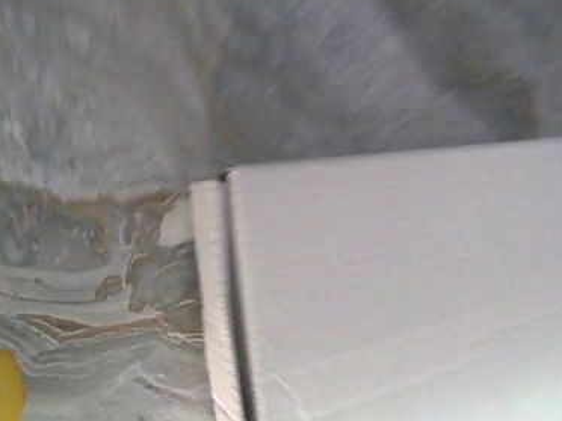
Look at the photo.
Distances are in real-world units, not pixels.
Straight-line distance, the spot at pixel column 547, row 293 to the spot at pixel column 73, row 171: 20 centimeters.
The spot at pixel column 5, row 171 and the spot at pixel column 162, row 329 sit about 7 centimeters from each other.
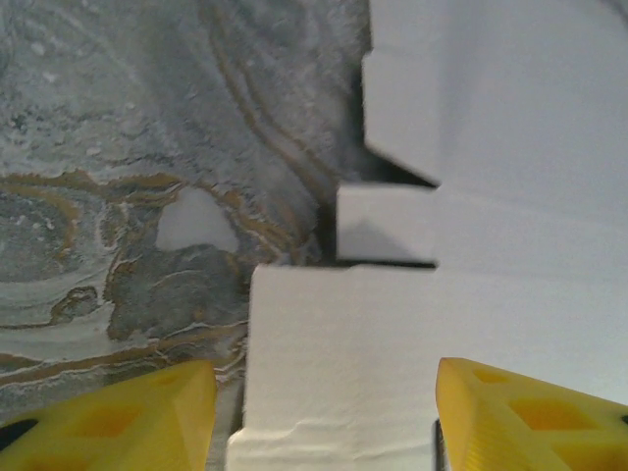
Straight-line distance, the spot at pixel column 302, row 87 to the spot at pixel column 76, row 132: 7 centimeters.
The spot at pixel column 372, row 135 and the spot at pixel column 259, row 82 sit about 4 centimeters from each other.
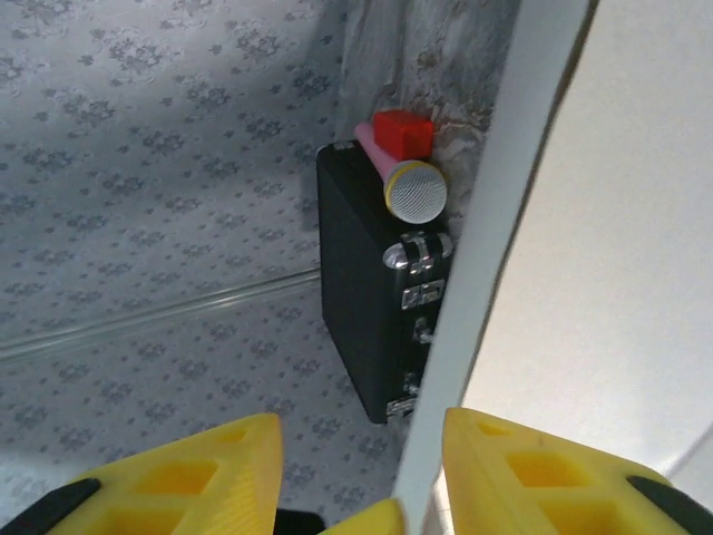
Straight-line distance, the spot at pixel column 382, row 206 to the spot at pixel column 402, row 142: 6 centimeters.
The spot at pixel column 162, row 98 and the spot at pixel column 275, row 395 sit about 51 centimeters from each other.
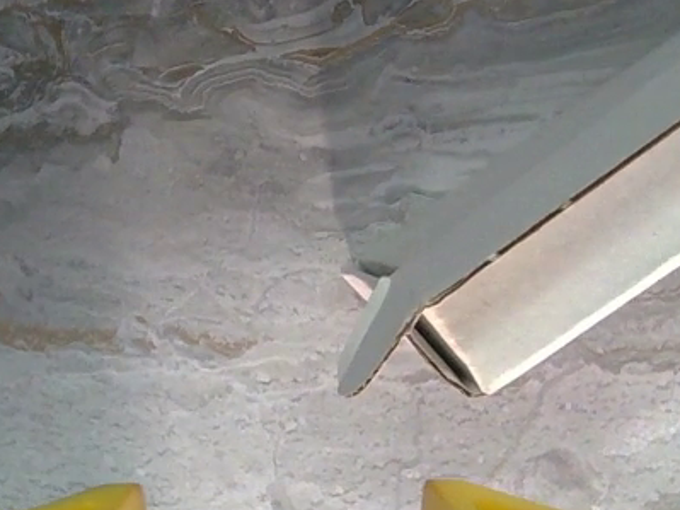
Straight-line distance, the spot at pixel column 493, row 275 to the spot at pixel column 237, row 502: 18 centimeters.
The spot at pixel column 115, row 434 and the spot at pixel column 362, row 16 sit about 19 centimeters from each other.
